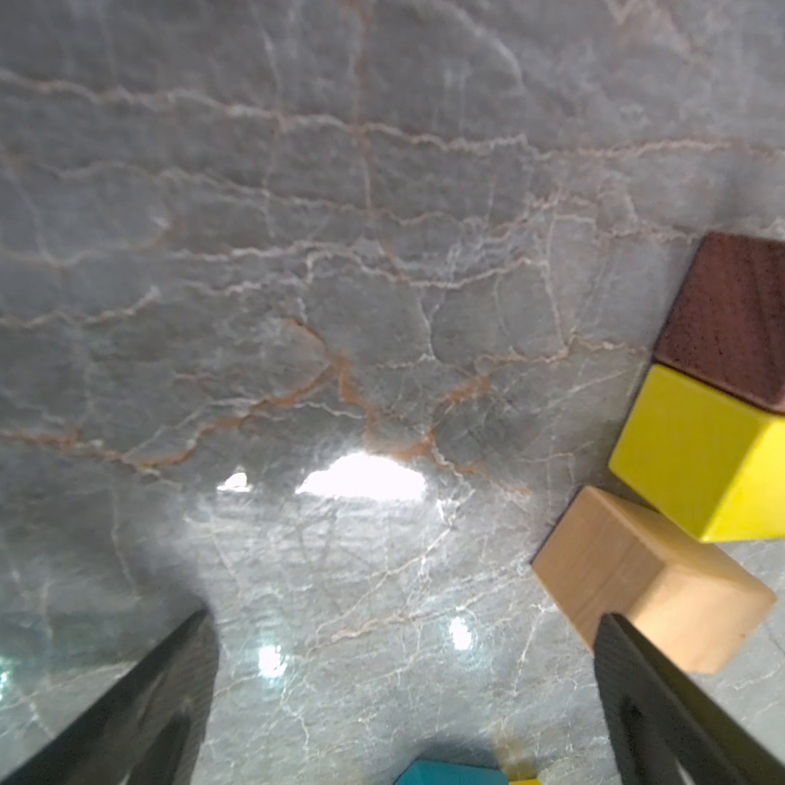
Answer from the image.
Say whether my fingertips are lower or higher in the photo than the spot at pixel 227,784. Higher
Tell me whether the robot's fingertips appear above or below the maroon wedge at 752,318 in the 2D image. Below
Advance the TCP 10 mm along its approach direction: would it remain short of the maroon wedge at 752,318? Yes
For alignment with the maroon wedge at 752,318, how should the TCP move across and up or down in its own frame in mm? Right 71 mm / up 60 mm
